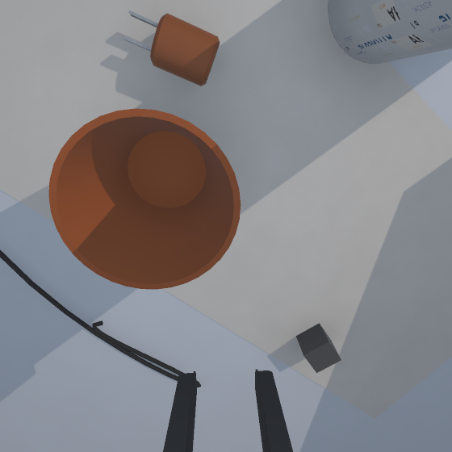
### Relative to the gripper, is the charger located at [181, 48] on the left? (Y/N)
Y

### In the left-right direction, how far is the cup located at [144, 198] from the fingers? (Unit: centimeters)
5.3 cm left

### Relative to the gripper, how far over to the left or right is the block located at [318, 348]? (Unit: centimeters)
7.6 cm right

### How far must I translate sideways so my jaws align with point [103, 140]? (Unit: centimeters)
5.7 cm left

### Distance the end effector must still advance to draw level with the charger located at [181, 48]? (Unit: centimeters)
about 11.4 cm

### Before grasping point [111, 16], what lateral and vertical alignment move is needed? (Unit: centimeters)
6.3 cm left, 13.1 cm up

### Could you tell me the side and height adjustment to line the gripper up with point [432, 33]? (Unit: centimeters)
8.4 cm right, 11.1 cm up

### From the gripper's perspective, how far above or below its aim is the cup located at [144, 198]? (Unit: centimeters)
2.2 cm up

